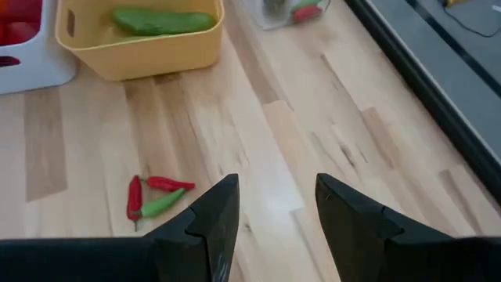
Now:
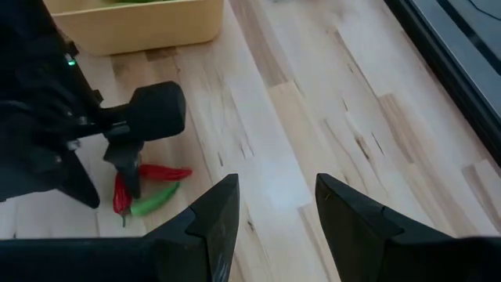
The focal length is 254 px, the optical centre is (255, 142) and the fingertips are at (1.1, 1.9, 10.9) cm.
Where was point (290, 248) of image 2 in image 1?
[285, 249]
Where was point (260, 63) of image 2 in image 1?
[254, 84]
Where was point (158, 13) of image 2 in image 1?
[165, 45]
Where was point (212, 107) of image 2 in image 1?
[212, 123]
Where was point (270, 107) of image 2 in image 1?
[264, 122]
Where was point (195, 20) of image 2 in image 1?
[197, 50]
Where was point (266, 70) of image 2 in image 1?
[260, 89]
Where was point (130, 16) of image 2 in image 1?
[141, 48]
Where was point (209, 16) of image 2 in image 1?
[209, 46]
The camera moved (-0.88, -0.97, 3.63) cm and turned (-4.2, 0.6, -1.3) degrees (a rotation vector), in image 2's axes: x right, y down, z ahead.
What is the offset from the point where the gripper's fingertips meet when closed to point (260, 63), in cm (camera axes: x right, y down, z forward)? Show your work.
Match in image 1: (254, 84)
Lens distortion: small
Corrected for the turn = (254, 84) rotated by (4.2, -0.6, 1.3) degrees = (253, 64)
Parallax in x = 253 - 260 = -7 px, too small to triangulate
Estimated depth ≈ 33.5 cm
Right of the camera = (x - centre x) * depth / focal length = (260 - 255) * 33.5 / 254 = 0.7 cm
Down from the camera = (y - centre y) * depth / focal length = (63 - 142) * 33.5 / 254 = -10.4 cm
From the fingertips = (right, down, depth) - fingertips = (0.7, -10.4, 33.5) - (1.1, 1.9, 10.9) = (-0.4, -12.3, 22.6) cm
Between the fingers? no
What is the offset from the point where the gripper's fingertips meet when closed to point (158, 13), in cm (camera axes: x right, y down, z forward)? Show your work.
Match in image 1: (165, 45)
Lens distortion: small
Corrected for the turn = (165, 45) rotated by (4.2, -0.6, 1.3) degrees = (162, 20)
Parallax in y = 20 - 13 = 7 px, too small to triangulate
Estimated depth ≈ 26.9 cm
Right of the camera ≈ -10.4 cm
Down from the camera ≈ -13.8 cm
From the fingertips = (right, down, depth) - fingertips = (-10.4, -13.8, 26.9) - (1.1, 1.9, 10.9) = (-11.5, -15.7, 16.0) cm
Between the fingers? no
